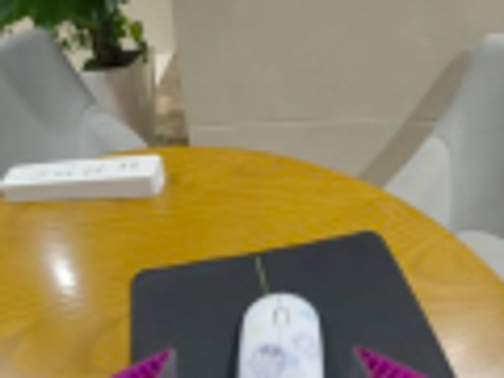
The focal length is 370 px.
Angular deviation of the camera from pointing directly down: 50°
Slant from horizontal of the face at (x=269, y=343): 11°
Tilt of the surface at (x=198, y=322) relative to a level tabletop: 1°
